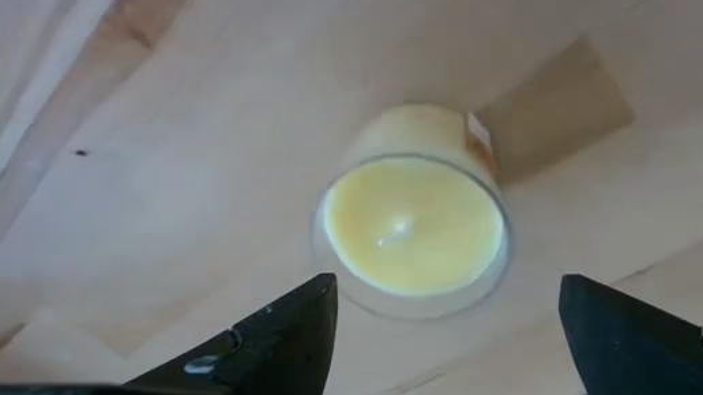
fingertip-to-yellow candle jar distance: 0.021 m
